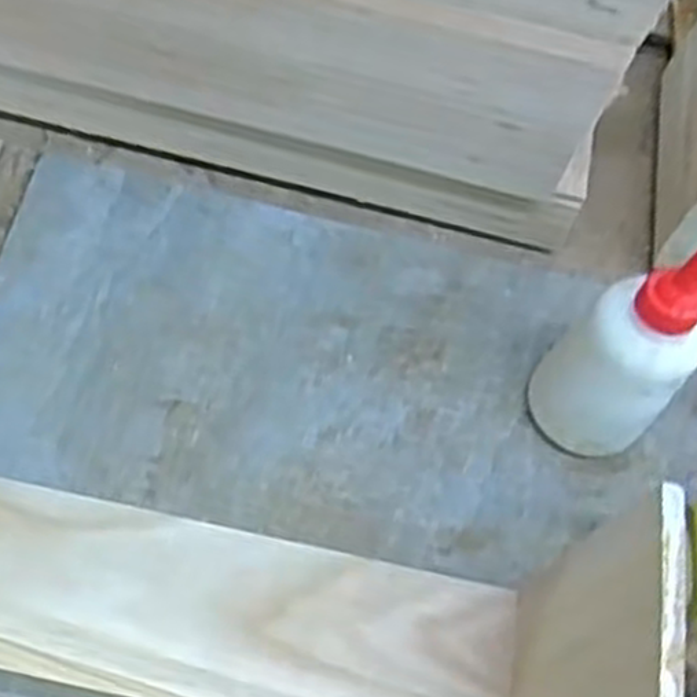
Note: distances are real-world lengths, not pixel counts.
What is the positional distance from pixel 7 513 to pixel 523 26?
32.7 cm

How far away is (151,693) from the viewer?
1.472 feet

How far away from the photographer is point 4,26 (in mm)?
539

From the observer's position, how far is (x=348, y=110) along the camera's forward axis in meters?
0.539

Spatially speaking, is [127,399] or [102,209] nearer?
[127,399]

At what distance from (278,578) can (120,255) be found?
20.6cm

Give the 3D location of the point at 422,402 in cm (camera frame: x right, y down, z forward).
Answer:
(3.9, 3.0, 55.4)

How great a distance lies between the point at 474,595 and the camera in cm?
49.6

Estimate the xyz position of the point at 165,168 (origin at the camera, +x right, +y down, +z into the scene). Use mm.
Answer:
(-110, -107, 608)

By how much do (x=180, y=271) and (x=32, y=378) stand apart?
0.103 m

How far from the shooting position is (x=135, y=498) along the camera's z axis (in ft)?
1.637

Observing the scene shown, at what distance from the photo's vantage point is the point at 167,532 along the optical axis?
48.1 cm

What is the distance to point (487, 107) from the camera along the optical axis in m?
0.526

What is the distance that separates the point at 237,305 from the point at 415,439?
122mm

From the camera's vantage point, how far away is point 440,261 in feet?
1.983

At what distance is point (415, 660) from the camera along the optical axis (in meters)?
0.475

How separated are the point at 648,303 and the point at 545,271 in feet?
0.487

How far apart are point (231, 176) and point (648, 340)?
0.889 feet

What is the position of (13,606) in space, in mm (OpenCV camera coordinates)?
(-156, 120, 452)
